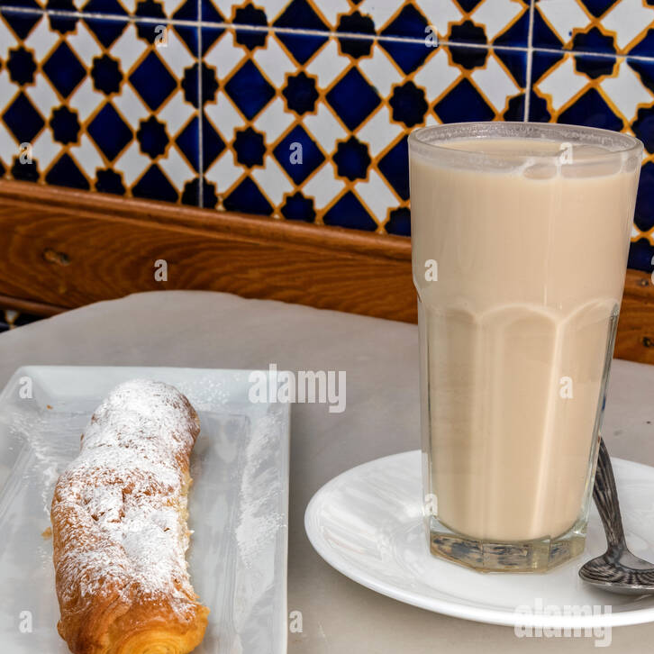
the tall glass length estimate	15.2 centimetres
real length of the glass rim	8.1 centimetres
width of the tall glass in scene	6.6 centimetres
